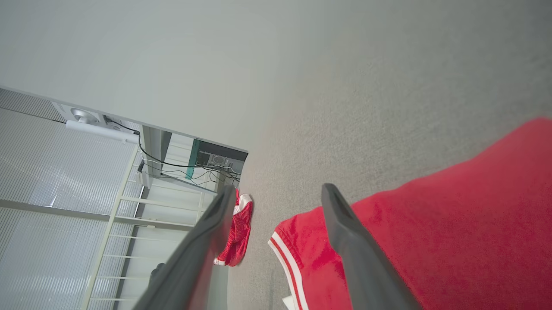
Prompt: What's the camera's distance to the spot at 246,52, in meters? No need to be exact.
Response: The depth is 0.63 meters.

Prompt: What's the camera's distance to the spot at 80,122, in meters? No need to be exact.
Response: The depth is 1.12 meters.

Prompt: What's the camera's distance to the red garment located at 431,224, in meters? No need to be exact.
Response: The depth is 0.11 meters.

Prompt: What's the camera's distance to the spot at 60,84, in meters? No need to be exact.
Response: The depth is 0.75 meters.

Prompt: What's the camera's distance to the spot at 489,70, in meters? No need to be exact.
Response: The depth is 0.11 meters.

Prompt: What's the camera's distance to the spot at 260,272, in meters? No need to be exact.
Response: The depth is 0.34 meters.

